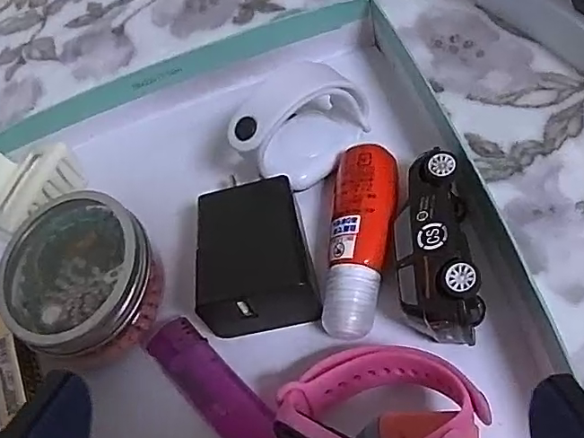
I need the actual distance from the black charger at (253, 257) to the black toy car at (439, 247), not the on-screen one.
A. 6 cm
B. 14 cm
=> A
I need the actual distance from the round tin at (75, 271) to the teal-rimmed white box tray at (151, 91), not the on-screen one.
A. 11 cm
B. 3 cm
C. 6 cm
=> A
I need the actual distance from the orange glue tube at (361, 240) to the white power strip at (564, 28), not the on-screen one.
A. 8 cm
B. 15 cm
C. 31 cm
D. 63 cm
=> B
